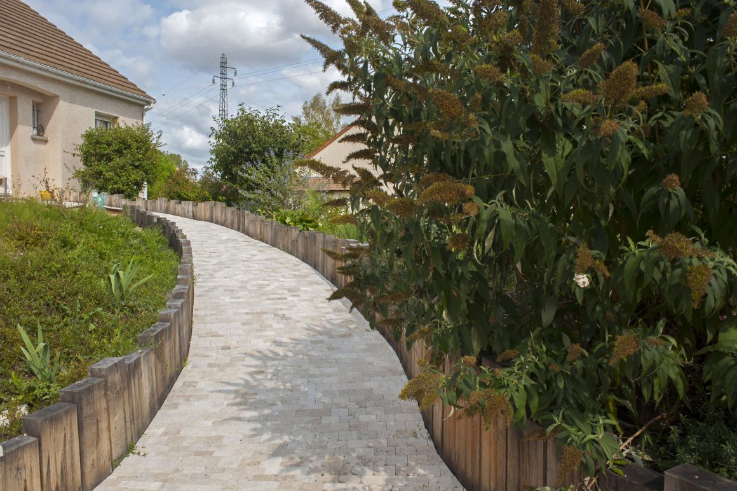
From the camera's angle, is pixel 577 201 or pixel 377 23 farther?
pixel 377 23

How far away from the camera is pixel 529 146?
2172 millimetres

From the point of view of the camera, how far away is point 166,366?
5859mm

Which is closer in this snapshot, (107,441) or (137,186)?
(107,441)

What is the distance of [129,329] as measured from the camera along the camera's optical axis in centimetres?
616

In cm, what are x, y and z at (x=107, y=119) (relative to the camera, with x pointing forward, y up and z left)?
(2028, 438, 907)

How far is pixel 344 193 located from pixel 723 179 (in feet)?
7.64

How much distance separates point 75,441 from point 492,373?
2.95m

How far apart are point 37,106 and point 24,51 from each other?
1.88m

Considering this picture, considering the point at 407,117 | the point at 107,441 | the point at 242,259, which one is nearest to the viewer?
the point at 407,117

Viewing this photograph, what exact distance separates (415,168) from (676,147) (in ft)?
3.35

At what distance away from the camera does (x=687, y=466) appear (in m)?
2.17

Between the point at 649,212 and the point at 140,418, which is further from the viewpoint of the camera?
the point at 140,418

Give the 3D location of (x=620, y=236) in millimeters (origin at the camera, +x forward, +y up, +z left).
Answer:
(2643, 42, -1139)

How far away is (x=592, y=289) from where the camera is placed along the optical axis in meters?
2.40

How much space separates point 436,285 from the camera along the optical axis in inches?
94.5

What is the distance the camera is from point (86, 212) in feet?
35.7

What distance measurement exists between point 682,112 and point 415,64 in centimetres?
117

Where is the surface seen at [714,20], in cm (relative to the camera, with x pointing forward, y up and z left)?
(240, 92, -142)

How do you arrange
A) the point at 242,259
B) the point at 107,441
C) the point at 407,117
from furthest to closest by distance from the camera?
the point at 242,259 > the point at 107,441 > the point at 407,117

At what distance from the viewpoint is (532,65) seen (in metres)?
2.12

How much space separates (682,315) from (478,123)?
139cm

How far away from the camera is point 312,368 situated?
6.57 meters
